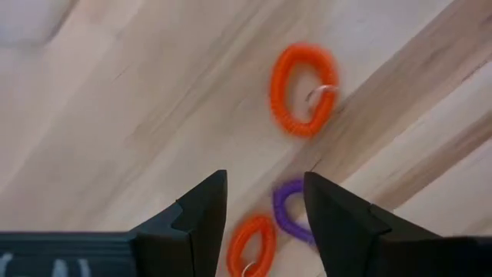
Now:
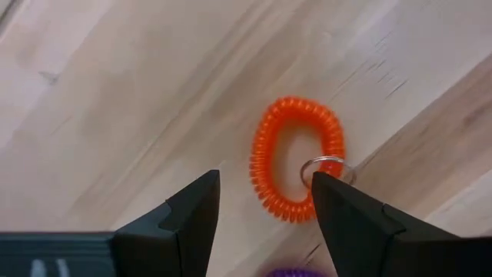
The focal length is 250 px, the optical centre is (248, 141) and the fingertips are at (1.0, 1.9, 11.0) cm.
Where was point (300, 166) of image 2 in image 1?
[306, 95]
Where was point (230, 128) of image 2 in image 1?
[251, 72]
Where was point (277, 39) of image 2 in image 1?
[285, 4]
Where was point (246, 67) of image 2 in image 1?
[263, 26]
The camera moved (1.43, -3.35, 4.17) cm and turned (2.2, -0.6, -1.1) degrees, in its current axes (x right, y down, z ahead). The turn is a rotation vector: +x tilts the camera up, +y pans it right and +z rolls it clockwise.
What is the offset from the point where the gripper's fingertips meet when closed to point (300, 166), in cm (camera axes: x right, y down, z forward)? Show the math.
Same point in image 1: (306, 95)
Lens distortion: small
Corrected for the turn = (306, 95) rotated by (-2.2, 0.6, 1.1) degrees = (309, 106)
Parallax in y = 106 - 166 = -60 px
Pixels from centre = 106 - 141 = -35 px
Depth = (focal length * move down - pixels from centre * move ahead) / parallax = (250 * (-3.35) - (-35) * 4.17) / (-60) = (-837.5 - (-145.95)) / (-60) = -691.55 / (-60) = 11.5 cm
Right of the camera = (x - centre x) * depth / focal length = (300 - 248) * 11.5 / 250 = 2.4 cm
Down from the camera = (y - centre y) * depth / focal length = (166 - 141) * 11.5 / 250 = 1.1 cm
Offset = (right, down, depth) - fingertips = (2.4, 1.1, 11.5) - (1.0, 1.9, 11.0) = (1.4, -0.8, 0.5) cm
Is that point where the fingertips would close? maybe
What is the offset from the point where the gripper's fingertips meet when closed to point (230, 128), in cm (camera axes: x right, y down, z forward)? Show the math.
Same point in image 1: (251, 72)
Lens distortion: small
Corrected for the turn = (251, 72) rotated by (-2.2, 0.6, 1.1) degrees = (255, 82)
Parallax in y = 82 - 128 = -46 px
Pixels from centre = 82 - 141 = -59 px
Depth = (focal length * move down - pixels from centre * move ahead) / parallax = (250 * (-3.35) - (-59) * 4.17) / (-46) = (-837.5 - (-246.03)) / (-46) = -591.47 / (-46) = 12.9 cm
Right of the camera = (x - centre x) * depth / focal length = (230 - 248) * 12.9 / 250 = -0.9 cm
Down from the camera = (y - centre y) * depth / focal length = (128 - 141) * 12.9 / 250 = -0.7 cm
Offset = (right, down, depth) - fingertips = (-0.9, -0.7, 12.9) - (1.0, 1.9, 11.0) = (-1.9, -2.6, 1.9) cm
Is that point where the fingertips would close? no
